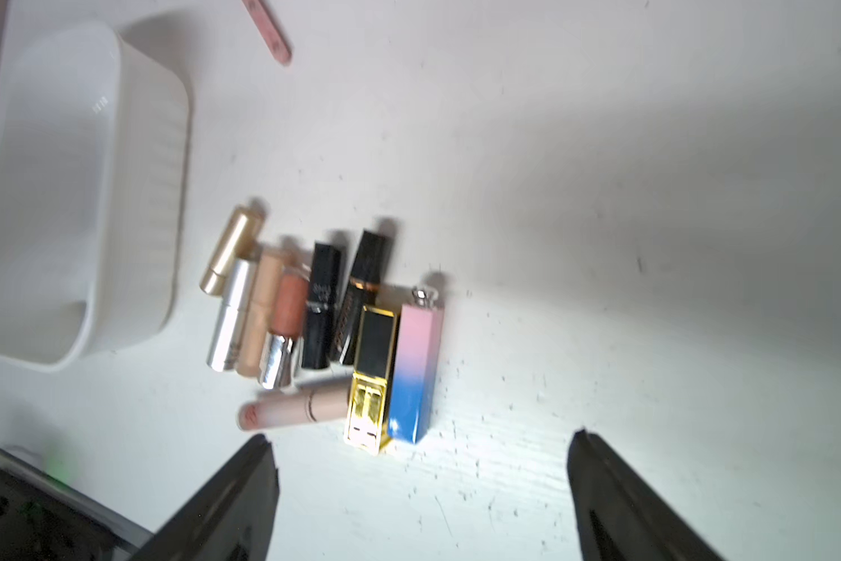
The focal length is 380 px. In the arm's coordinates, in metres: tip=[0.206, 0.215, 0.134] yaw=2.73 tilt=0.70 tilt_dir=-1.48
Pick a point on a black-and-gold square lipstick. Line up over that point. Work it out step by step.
Black-and-gold square lipstick: at (368, 405)
Where the gripper would land: (509, 366)
Error right in the image ≈ -0.077 m
Error up in the image ≈ -0.023 m
Image right, in the arm's axes = (cos(yaw), sin(yaw)) = (cos(2.73), sin(2.73)) = (-0.916, 0.400)
Image up, in the arm's axes = (-sin(yaw), cos(yaw)) = (-0.400, -0.916)
Move = error right × image right + error up × image up = -0.077 × (-0.916, 0.400) + (-0.023) × (-0.400, -0.916) = (0.080, -0.010) m
Goal = tip + move = (0.206, 0.215) + (0.080, -0.010) = (0.286, 0.205) m
Length of the move = √(0.080² + (-0.010)²) = 0.081 m
Lined up already (within 0.02 m)? 0.081 ≥ 0.02, so no
